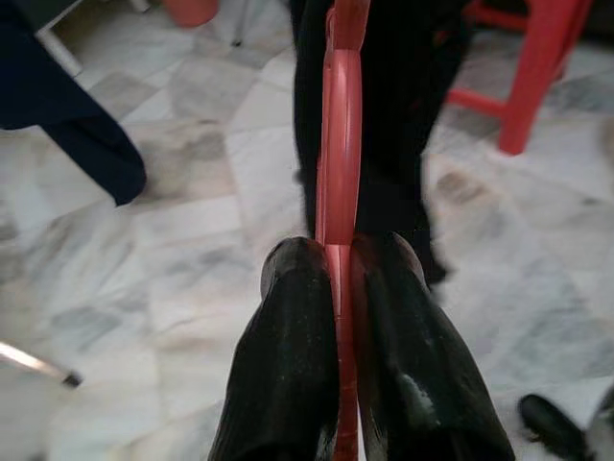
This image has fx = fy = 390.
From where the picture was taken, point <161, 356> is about 87.0 cm away.
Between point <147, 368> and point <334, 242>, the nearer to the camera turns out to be point <334, 242>.
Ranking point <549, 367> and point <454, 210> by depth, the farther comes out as point <454, 210>.
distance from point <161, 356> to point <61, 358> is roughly 25.3 cm
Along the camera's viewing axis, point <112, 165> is 93.9 cm out.
